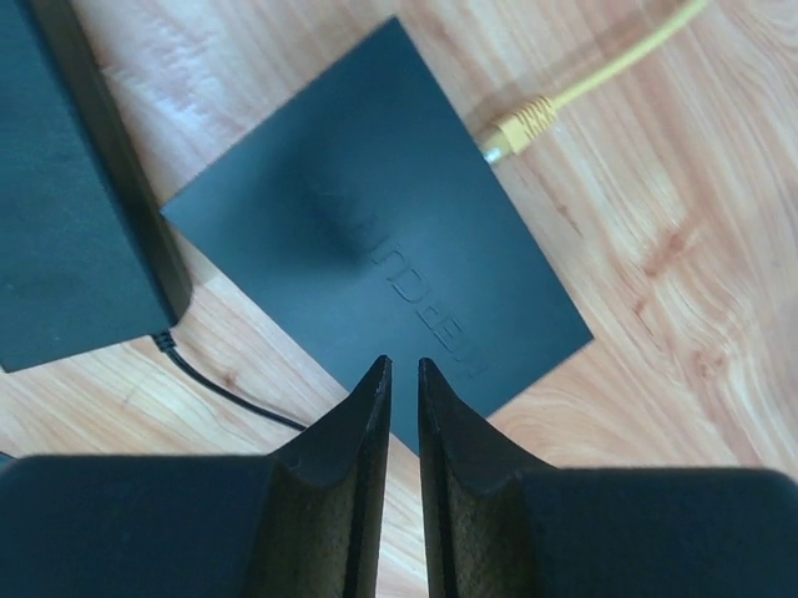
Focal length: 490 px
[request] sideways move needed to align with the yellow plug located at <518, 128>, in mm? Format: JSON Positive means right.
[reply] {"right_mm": 42}
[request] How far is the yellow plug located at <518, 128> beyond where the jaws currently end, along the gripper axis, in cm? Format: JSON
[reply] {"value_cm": 8.7}
